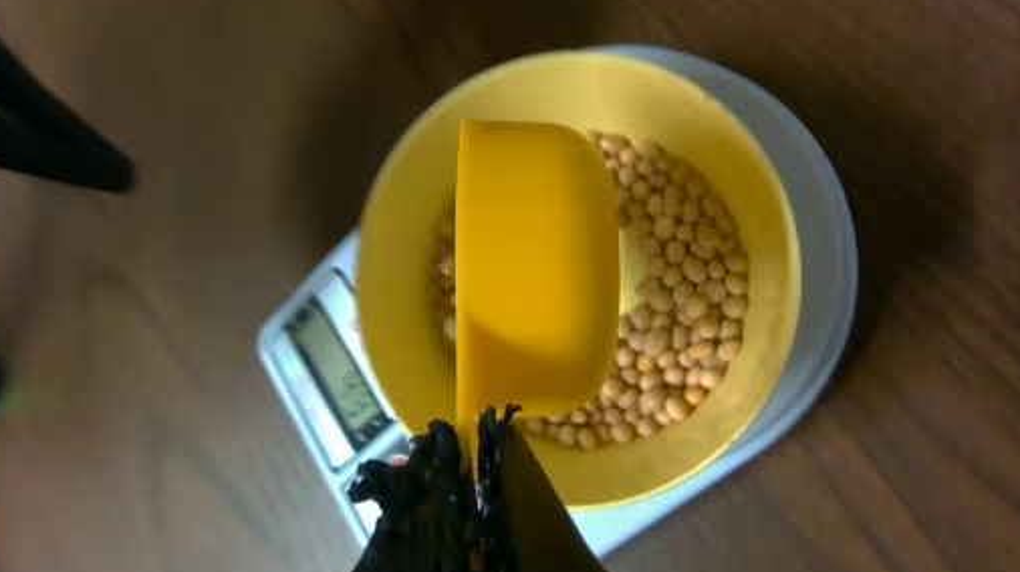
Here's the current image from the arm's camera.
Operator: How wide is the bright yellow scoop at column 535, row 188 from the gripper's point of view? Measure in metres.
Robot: 0.032
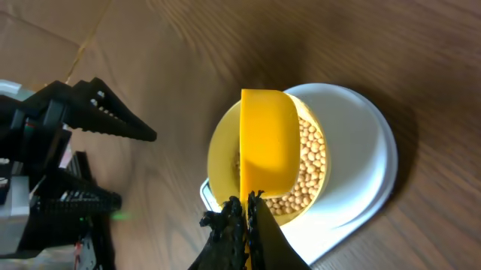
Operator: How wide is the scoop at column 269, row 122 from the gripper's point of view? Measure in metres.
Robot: 0.031
